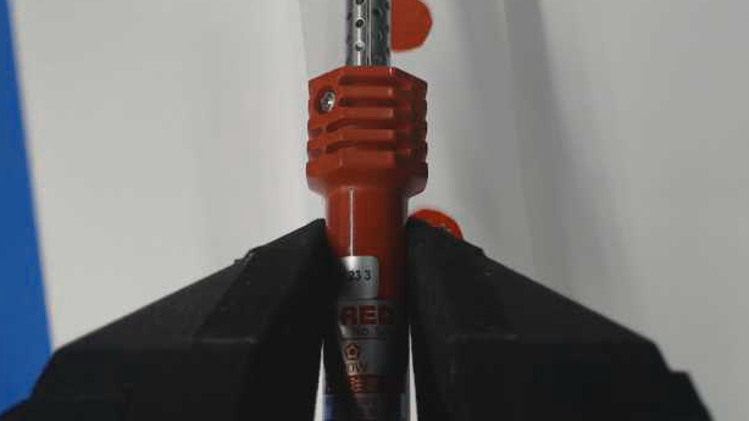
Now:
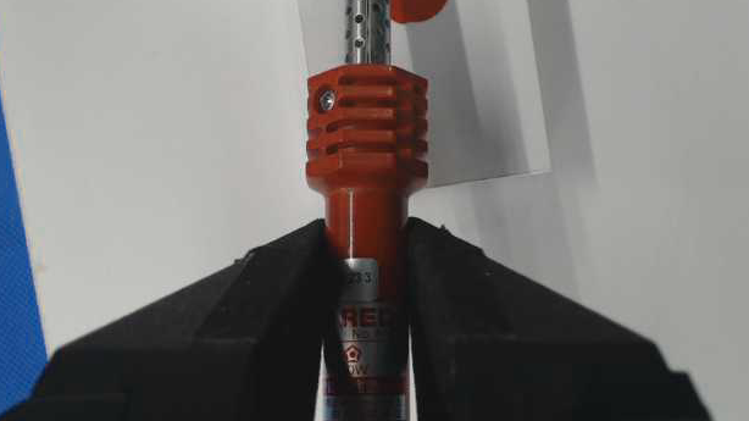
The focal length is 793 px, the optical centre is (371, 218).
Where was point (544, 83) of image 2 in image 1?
hidden
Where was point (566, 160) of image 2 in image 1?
hidden
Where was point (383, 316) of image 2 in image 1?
moved
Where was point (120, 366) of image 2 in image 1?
on the gripper
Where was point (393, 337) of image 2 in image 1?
moved
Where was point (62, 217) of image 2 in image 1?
out of view
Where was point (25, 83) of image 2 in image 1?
[68, 295]
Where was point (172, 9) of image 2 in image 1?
[209, 233]
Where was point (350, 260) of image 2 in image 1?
moved
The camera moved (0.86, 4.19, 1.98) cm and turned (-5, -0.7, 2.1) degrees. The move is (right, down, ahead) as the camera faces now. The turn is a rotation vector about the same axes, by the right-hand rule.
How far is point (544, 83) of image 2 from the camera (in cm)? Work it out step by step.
In image 1: hidden, so can't triangulate
Depth by eye ≈ 20.7 cm
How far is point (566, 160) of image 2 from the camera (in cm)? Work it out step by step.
In image 1: hidden, so can't triangulate
Depth by eye ≈ 20.7 cm
